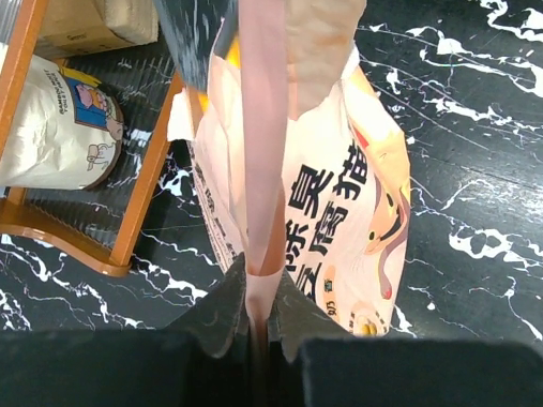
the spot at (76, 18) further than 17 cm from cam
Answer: yes
